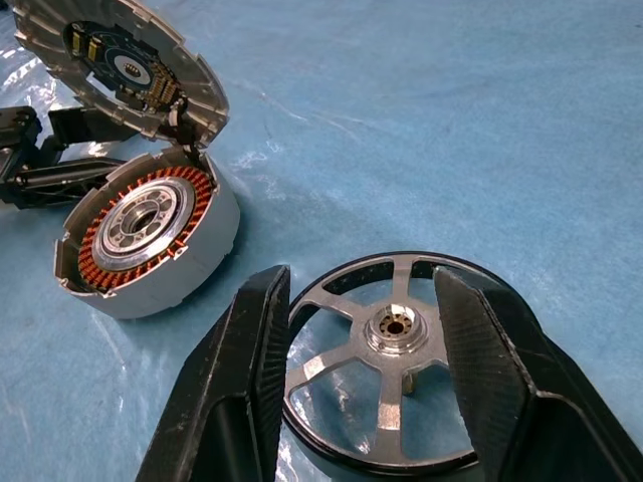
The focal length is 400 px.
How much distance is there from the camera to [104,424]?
0.168m

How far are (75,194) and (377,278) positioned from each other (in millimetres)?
200

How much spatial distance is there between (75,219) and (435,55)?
236mm

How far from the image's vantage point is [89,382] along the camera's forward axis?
0.184m

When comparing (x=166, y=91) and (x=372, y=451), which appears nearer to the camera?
(x=372, y=451)

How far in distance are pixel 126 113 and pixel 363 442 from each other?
0.183 meters

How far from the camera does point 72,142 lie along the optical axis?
29.9 cm

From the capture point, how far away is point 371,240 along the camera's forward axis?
18.2 centimetres

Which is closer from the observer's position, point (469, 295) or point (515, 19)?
point (469, 295)

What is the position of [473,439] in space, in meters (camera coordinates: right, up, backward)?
(0.033, -0.042, -0.083)

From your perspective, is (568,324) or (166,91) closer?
(568,324)

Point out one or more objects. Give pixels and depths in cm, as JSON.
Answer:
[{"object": "spoked rotor", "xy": [387, 363], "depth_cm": 12.5}, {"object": "motor housing", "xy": [152, 236], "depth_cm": 18.5}]

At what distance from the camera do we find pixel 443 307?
106mm

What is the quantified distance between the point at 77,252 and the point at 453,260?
18.5cm

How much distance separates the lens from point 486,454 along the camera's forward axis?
0.076m

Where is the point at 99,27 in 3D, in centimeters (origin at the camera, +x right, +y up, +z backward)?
(-8.2, 8.2, -14.9)

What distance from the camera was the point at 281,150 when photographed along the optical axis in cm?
24.3

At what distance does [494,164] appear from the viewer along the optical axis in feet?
0.614
